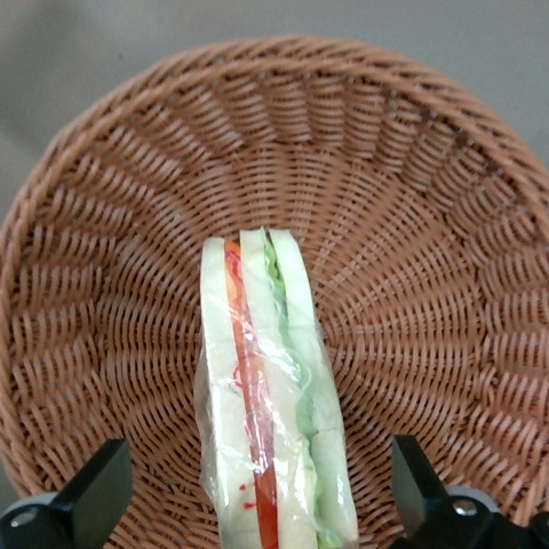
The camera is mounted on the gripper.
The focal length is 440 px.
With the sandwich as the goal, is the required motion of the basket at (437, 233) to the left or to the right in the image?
left
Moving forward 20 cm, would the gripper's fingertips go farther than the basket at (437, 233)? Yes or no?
yes
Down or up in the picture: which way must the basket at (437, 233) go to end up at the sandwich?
down
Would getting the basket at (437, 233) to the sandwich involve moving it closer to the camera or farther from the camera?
closer
